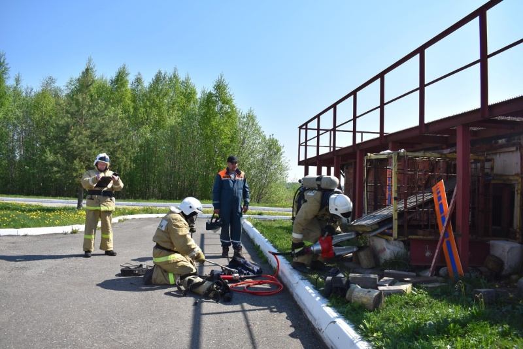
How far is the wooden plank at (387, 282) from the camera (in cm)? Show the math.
Endpoints: (378, 281), (394, 281)
Physical span ≈ 21.9 cm
Apparent span = 394 - 378 = 16 px
Focal length ≈ 390 px
Distance = focal length × physical span / apparent span = 390 × 21.9 / 16 = 533.8 cm
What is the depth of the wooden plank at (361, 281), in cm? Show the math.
Endpoints: (348, 278), (378, 280)
Physical span ≈ 37.1 cm
Apparent span = √((378 - 348)² + (280 - 278)²) = 30 px
Distance = focal length × physical span / apparent span = 390 × 37.1 / 30 = 482.3 cm
